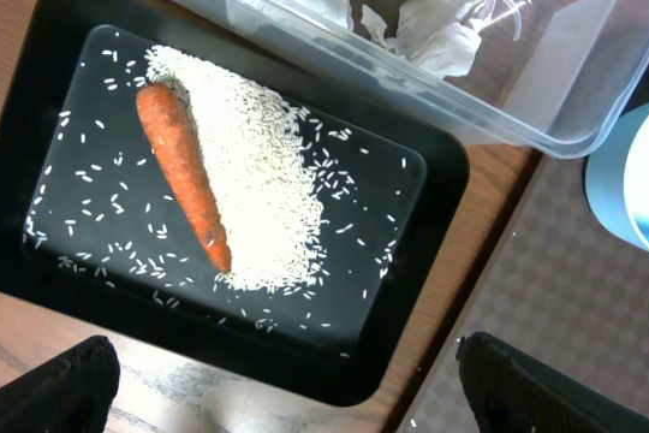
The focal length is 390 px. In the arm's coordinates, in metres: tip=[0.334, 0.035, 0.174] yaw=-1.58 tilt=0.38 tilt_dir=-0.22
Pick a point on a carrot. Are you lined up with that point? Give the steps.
Carrot: pixel (164, 118)
Spot straight below the gripper: (263, 242)
Error right in the image ≈ -0.061 m
Error up in the image ≈ 0.080 m
Image right, in the arm's axes = (cos(yaw), sin(yaw)) = (cos(-1.58), sin(-1.58)) = (-0.009, -1.000)
Image up, in the arm's axes = (-sin(yaw), cos(yaw)) = (1.000, -0.009)
Move = error right × image right + error up × image up = -0.061 × (-0.009, -1.000) + 0.080 × (1.000, -0.009) = (0.081, 0.060) m
Target = tip + move = (0.334, 0.035) + (0.081, 0.060) = (0.415, 0.095) m
Distance to move = √(0.081² + 0.060²) = 0.101 m
Lined up (within 0.02 m)? 0.101 ≥ 0.02, so no
